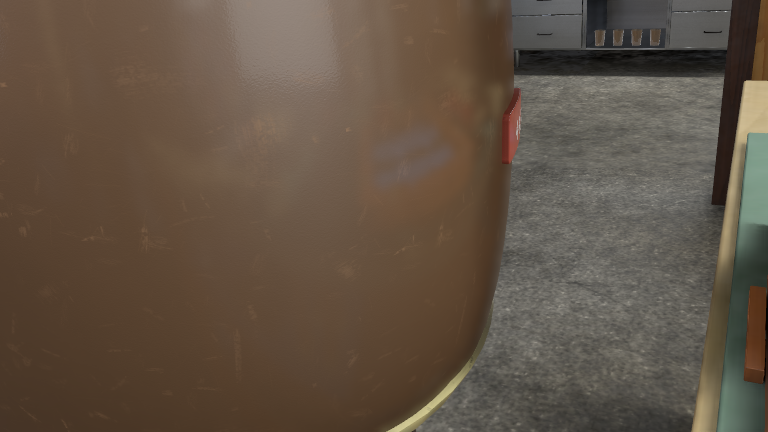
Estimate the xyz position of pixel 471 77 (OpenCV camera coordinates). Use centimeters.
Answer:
(4.0, -6.4, 31.8)

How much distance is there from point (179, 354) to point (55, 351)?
5.6 centimetres

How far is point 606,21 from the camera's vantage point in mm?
4988

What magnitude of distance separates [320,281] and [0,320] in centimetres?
14.0

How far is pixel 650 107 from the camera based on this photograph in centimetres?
359.2

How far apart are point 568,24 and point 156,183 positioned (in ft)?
14.90

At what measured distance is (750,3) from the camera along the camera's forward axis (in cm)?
214.9

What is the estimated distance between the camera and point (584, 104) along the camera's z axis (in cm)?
375.9

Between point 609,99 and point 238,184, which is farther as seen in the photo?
point 609,99

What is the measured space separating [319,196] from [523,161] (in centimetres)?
283.4

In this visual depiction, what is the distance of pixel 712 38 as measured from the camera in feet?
13.46

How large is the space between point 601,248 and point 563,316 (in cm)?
43.3

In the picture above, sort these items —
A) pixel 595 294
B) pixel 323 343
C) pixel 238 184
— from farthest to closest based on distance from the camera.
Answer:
pixel 595 294 → pixel 323 343 → pixel 238 184

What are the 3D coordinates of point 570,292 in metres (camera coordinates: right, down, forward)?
(0.538, 0.221, 1.996)

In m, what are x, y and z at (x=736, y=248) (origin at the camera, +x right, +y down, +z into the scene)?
(0.225, 0.021, 0.442)

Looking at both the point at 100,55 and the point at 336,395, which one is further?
the point at 336,395

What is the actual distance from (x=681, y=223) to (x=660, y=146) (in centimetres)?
80.9

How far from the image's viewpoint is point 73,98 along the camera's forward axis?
0.25 meters

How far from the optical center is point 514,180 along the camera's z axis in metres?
2.83

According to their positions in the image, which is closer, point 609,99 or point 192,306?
point 192,306

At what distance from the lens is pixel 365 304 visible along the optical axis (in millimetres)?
311

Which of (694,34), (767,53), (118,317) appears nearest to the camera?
(118,317)

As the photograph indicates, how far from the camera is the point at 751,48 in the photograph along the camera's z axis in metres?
2.20
